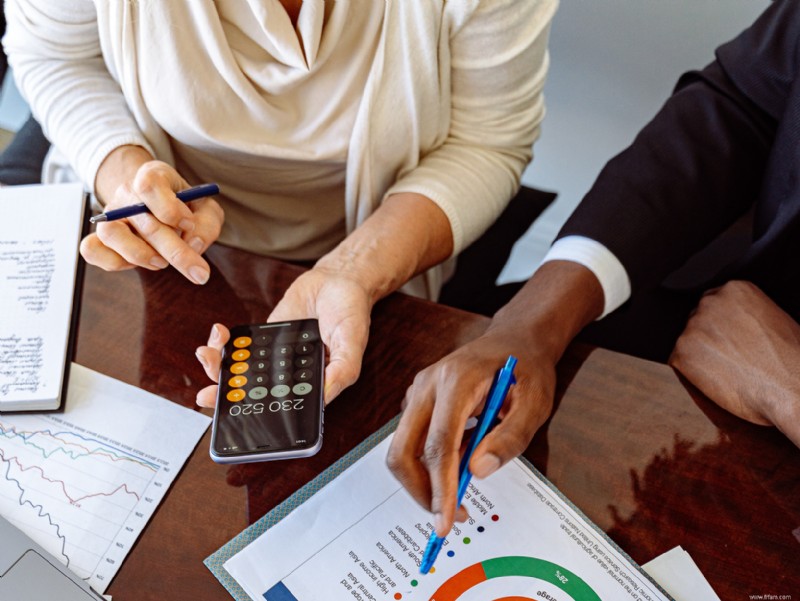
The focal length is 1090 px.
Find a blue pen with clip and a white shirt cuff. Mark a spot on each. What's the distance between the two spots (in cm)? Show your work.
Blue pen with clip: at (473, 442), depth ≈ 68.7 cm
White shirt cuff: at (596, 266), depth ≈ 86.2 cm
Gap across the image ≈ 15.9 cm
Depth gap = 86.2 - 68.7 = 17.5 cm
Distance = √(gap across the image² + depth gap²) = √(15.9² + 17.5²) = 23.6 cm
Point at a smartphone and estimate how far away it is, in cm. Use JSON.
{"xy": [270, 393], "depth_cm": 74.2}
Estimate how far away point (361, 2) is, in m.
0.884
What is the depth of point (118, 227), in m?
0.817
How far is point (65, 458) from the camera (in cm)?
73.7
